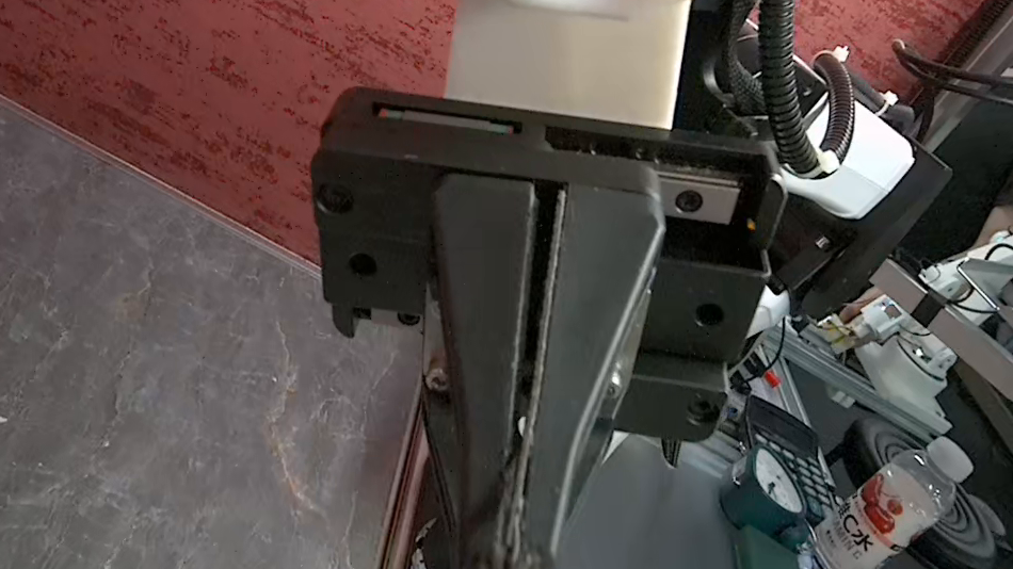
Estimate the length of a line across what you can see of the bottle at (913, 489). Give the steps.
Real span: about 17.9 cm
Opposite edges: (829, 565), (961, 448)
Span in pixels = sqrt((961 - 829)^2 + (565 - 448)^2) = 176 px
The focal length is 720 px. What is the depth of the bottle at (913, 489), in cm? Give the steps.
Depth = focal length * real span / span in pixels = 720 * 17.9 / 176 = 73.2 cm
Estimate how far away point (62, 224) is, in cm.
61.8
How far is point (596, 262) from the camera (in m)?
0.131
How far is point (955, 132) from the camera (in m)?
0.680
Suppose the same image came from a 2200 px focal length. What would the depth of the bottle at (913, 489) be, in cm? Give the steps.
Depth = focal length * real span / span in pixels = 2200 * 17.9 / 176 = 223.8 cm
